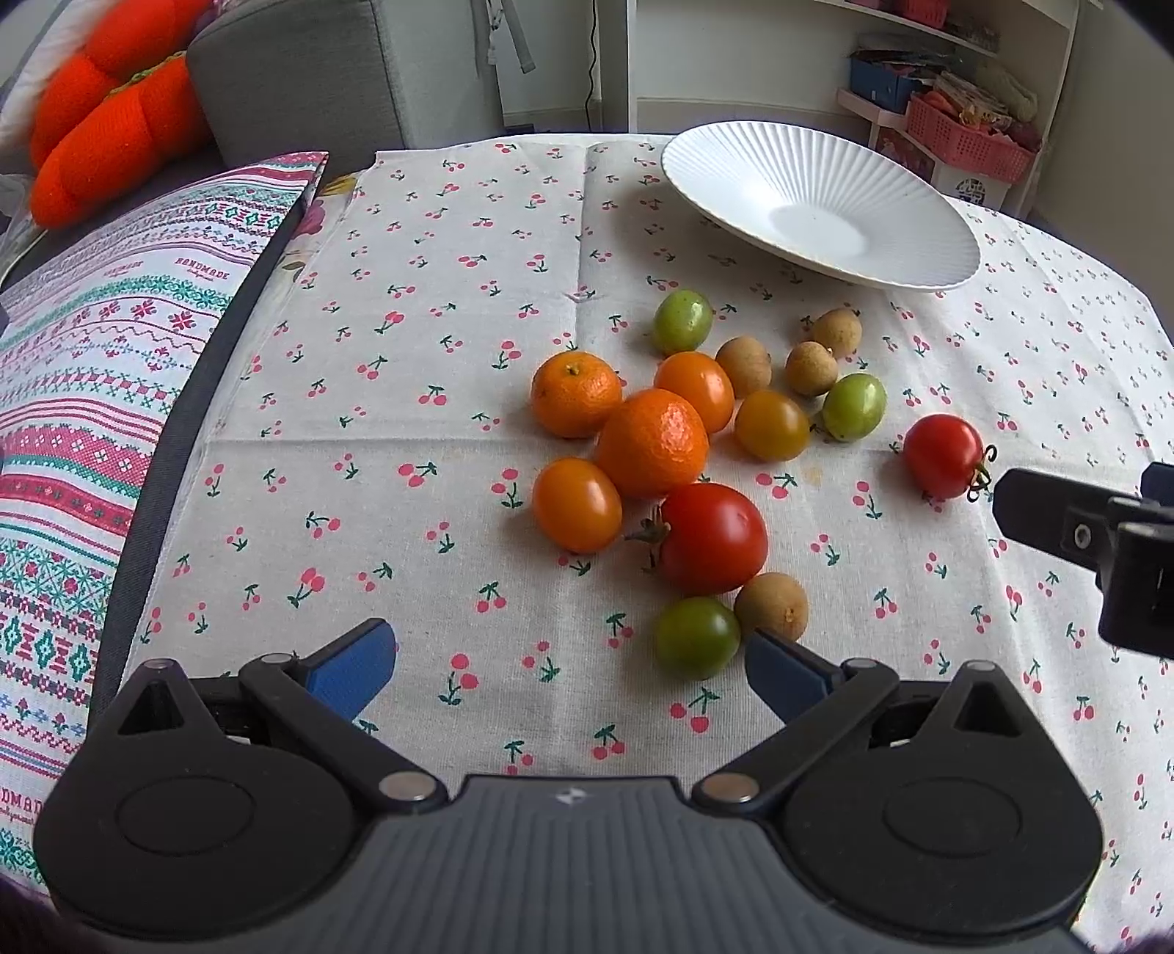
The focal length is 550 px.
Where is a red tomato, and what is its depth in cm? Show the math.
Position in the image: (711, 528)
Edges: (705, 483), (716, 594)
Size in pixels = √((716 - 705)² + (594 - 483)²) = 112 px
True size ≈ 3.8 cm
Depth = focal length · true size / size in pixels = 550 · 3.8 / 112 = 18.7 cm
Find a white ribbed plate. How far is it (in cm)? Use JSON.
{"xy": [813, 197], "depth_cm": 31.7}
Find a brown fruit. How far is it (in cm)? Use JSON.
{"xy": [772, 604], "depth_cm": 16.6}
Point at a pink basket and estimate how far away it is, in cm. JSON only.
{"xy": [972, 150], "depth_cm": 73.1}
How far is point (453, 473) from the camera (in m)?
0.23
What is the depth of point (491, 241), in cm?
31.4
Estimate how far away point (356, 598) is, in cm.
20.0
